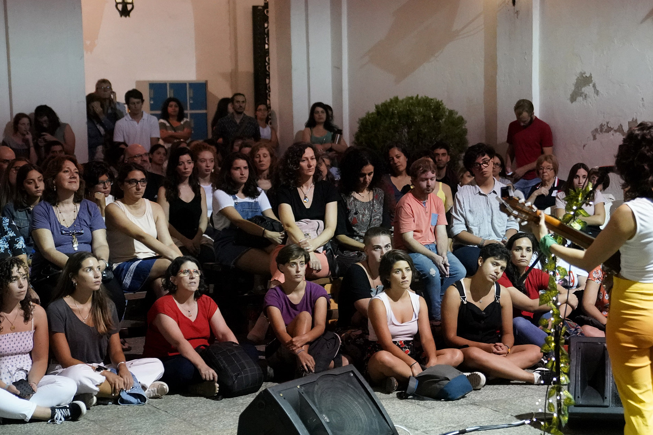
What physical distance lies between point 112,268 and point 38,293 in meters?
0.67

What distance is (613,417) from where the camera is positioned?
203 inches

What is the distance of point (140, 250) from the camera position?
7.75 m

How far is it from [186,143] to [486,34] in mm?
3397

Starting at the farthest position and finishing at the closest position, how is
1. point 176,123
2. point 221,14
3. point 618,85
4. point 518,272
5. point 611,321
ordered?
point 221,14
point 176,123
point 618,85
point 518,272
point 611,321

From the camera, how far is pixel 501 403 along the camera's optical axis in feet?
19.5

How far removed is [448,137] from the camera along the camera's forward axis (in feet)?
36.1

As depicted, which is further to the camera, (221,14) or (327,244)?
(221,14)

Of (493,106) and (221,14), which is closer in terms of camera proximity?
(493,106)

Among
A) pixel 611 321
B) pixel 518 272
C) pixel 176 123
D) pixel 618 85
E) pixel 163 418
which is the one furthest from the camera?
pixel 176 123

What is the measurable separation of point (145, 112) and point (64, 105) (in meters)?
3.29

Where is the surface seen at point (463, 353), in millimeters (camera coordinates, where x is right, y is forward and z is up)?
(851, 6430, -846)

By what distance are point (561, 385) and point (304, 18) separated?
8689 mm

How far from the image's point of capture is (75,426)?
5.65m

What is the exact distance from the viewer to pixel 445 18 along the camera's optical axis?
37.9 ft

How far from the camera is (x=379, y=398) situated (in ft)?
20.0

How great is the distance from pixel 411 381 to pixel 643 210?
2555 millimetres

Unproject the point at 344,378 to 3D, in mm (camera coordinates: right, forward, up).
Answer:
(83, 4838, -747)

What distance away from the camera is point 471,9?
11255mm

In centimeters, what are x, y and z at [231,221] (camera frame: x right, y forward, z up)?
(-70, 782, -3)

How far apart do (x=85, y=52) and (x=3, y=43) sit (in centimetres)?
571

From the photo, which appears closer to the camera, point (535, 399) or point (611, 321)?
point (611, 321)

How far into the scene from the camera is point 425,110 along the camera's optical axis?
436 inches
